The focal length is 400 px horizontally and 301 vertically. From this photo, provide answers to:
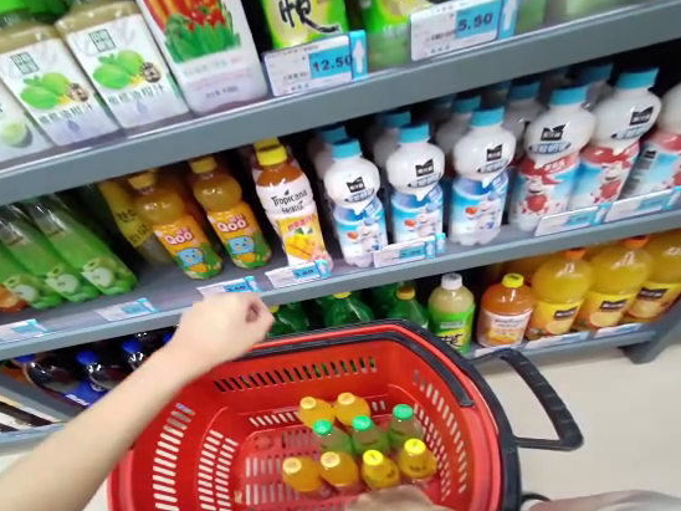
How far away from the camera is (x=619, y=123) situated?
49.2cm

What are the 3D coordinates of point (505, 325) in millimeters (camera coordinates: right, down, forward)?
(297, 174, 744)

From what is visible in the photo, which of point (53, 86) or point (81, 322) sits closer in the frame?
point (53, 86)

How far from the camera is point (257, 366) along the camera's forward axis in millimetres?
612

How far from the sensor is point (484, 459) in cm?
41.1

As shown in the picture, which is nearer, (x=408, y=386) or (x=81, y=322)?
(x=81, y=322)

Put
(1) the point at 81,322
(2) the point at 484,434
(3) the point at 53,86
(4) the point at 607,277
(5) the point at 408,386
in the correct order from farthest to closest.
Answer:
(4) the point at 607,277 > (5) the point at 408,386 > (1) the point at 81,322 > (2) the point at 484,434 > (3) the point at 53,86

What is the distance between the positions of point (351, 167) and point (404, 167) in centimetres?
5.7

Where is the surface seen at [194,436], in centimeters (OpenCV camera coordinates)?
(-24.9, 40.8, 58.9)

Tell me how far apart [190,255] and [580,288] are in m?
0.645

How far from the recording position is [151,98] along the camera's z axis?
13.79 inches

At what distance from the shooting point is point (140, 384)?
28.9cm

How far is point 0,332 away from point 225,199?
0.408m

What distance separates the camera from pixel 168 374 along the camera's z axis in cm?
29.9

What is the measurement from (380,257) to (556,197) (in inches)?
8.62

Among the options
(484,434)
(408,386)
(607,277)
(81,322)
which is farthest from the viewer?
(607,277)

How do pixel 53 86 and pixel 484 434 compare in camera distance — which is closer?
pixel 53 86

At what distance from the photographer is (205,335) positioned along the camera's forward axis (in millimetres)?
343

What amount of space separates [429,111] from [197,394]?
0.638 m

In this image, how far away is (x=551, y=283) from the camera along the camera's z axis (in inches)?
28.48

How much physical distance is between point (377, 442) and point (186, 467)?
0.317 metres

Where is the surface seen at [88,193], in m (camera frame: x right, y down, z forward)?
(-0.426, -0.137, 0.660)

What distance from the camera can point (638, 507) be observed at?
27.6 cm
